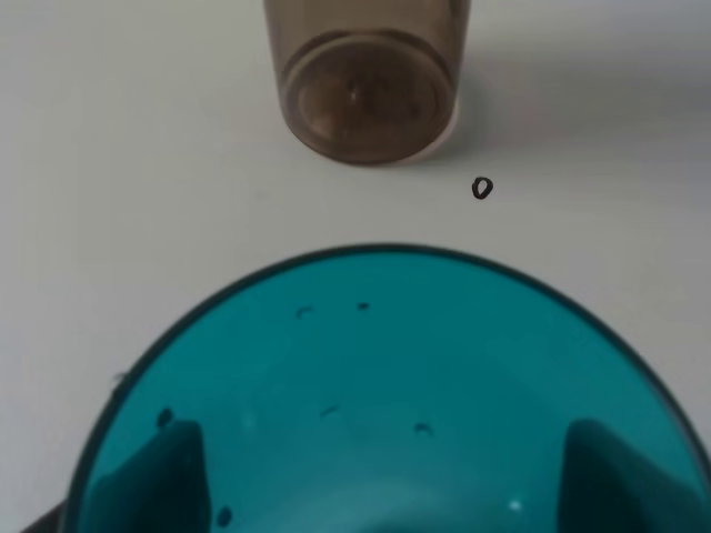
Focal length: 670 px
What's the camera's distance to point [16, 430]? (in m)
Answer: 0.187 m
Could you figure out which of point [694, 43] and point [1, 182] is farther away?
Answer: point [694, 43]
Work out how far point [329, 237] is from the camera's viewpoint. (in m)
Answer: 0.223 m
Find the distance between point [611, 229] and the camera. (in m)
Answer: 0.227 m
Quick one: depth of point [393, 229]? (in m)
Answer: 0.226 m
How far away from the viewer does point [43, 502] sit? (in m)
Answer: 0.176 m
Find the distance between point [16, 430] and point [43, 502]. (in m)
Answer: 0.023 m
